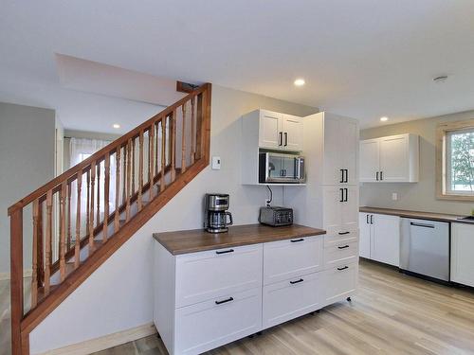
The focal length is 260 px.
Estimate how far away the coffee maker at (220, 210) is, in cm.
253.9
